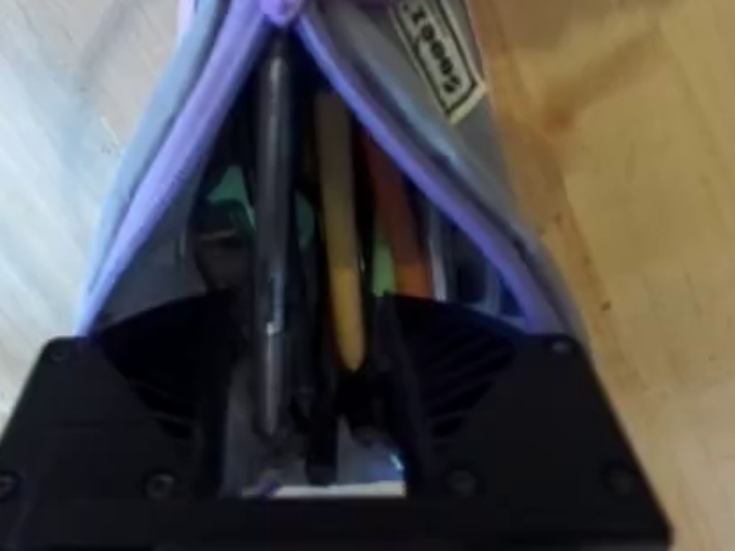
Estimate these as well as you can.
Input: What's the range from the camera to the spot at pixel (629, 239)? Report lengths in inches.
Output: ~10 inches
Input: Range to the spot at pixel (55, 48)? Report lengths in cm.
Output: ~22 centimeters
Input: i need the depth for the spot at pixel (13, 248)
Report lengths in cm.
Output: ~25 centimeters
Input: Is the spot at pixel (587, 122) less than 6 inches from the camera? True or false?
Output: false
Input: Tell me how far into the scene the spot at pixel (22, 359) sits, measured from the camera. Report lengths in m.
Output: ~0.27 meters
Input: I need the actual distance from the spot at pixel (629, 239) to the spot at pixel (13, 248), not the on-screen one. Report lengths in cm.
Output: ~24 centimeters
